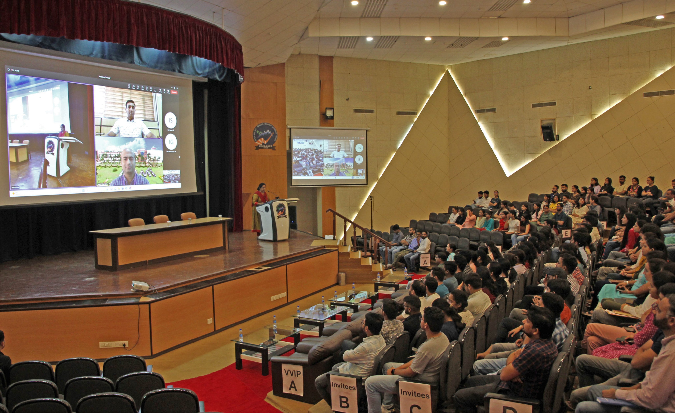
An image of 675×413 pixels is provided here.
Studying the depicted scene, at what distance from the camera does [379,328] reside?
351cm

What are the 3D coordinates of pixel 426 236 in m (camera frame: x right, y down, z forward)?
(1.77, 0.60, 9.45)

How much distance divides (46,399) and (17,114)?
5.25 metres

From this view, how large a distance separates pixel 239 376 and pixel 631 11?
992cm

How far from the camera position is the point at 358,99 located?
1273cm

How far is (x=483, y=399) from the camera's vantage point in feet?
9.38

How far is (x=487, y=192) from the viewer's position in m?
12.3

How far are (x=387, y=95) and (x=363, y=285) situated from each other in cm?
628

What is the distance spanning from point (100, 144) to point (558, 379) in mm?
6932

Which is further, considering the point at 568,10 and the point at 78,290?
the point at 568,10

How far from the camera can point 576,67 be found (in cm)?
1159

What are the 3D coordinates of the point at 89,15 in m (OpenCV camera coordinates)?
(-3.09, -2.37, 5.88)

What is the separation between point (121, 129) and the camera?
7488 mm

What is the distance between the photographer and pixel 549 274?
407 centimetres

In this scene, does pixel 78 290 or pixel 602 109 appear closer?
pixel 78 290

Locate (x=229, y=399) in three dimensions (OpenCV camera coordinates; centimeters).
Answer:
(-95, 171, 419)

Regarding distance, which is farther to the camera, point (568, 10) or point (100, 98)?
point (568, 10)

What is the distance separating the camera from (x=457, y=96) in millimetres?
13648

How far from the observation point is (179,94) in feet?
27.6

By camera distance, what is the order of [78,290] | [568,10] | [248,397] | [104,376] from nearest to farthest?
[104,376] < [248,397] < [78,290] < [568,10]

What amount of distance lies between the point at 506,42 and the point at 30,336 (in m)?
10.9

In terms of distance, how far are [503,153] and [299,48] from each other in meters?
6.13

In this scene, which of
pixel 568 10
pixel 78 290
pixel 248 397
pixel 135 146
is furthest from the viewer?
pixel 568 10
